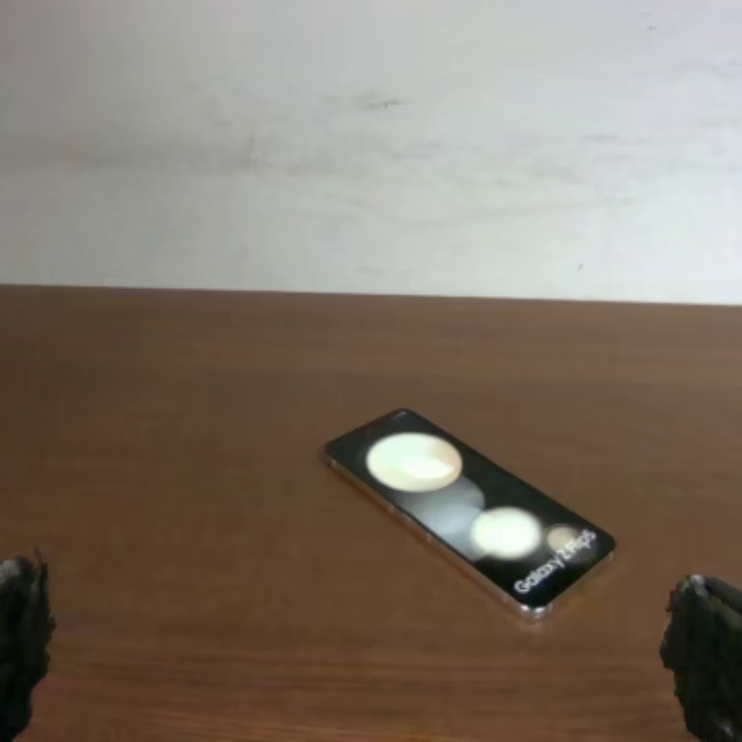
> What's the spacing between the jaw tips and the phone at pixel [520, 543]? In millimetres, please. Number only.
267
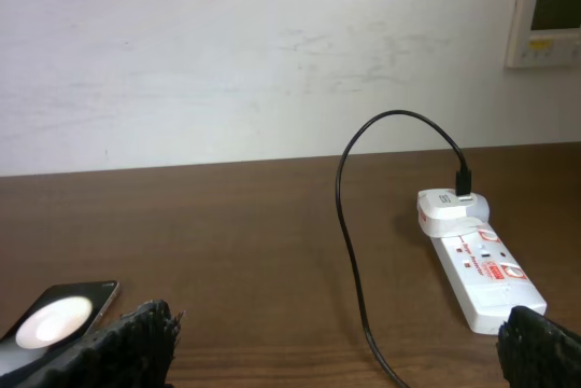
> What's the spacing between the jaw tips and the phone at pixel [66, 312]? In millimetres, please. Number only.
354
